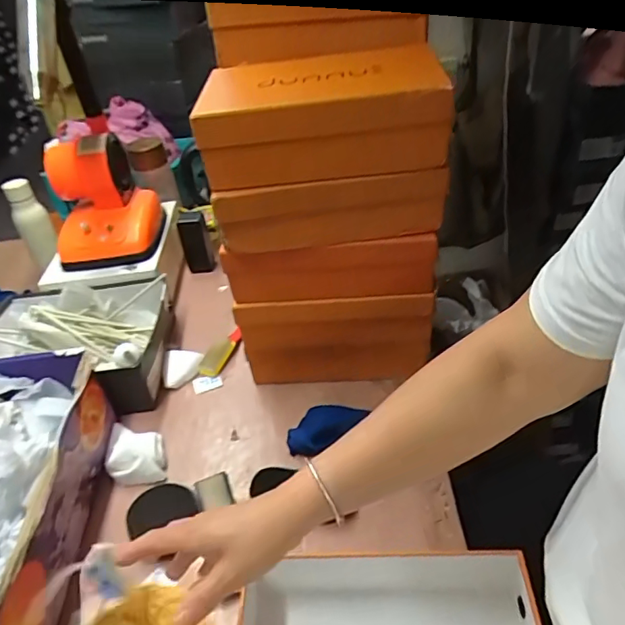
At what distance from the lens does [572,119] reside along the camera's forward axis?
3.891 feet

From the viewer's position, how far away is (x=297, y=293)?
72.5 cm

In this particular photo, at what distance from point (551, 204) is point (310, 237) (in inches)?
34.25

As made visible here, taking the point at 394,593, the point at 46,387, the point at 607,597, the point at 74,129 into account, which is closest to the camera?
the point at 607,597

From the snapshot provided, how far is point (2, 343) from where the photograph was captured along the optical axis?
894 millimetres

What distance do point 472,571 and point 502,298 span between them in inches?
43.37

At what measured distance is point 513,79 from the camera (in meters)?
1.164

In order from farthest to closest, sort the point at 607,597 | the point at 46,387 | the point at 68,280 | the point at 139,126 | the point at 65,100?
1. the point at 65,100
2. the point at 139,126
3. the point at 68,280
4. the point at 46,387
5. the point at 607,597

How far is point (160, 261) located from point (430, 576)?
29.68 inches

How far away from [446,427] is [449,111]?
0.364 metres

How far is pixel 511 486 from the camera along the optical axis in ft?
1.887

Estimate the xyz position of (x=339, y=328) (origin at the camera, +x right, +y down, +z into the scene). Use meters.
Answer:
(0.040, 0.023, 0.755)

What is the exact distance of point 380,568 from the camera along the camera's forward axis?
0.597 metres

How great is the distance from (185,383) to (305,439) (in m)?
0.255

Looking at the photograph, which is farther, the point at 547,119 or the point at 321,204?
the point at 547,119

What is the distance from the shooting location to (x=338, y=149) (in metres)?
0.596

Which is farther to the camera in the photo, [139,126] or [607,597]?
[139,126]

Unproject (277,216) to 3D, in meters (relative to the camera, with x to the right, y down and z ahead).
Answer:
(-0.044, -0.121, 0.652)

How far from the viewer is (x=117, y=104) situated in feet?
3.920

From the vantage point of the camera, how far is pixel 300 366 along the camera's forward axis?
2.623ft

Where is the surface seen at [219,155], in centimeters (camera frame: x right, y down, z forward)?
(-10.6, -18.0, 59.5)

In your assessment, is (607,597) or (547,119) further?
(547,119)

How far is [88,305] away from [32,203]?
262mm
